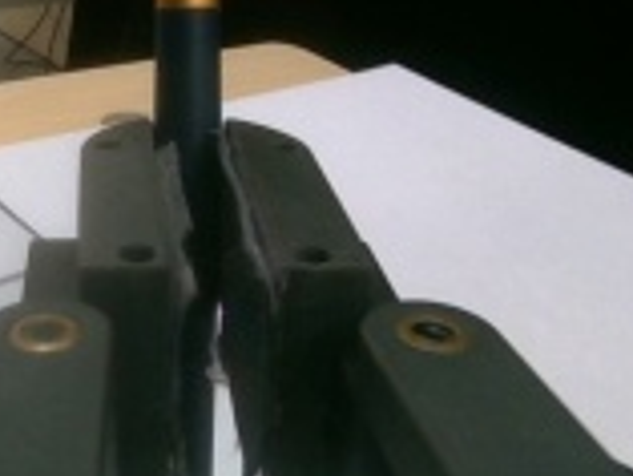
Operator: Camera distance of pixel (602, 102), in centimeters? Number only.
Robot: 132.9
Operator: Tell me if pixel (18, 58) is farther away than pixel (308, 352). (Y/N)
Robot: Y
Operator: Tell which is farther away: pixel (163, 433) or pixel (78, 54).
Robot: pixel (78, 54)
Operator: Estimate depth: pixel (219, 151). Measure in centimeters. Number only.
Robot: 9.1
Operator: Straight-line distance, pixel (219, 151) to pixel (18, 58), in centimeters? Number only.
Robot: 215.8
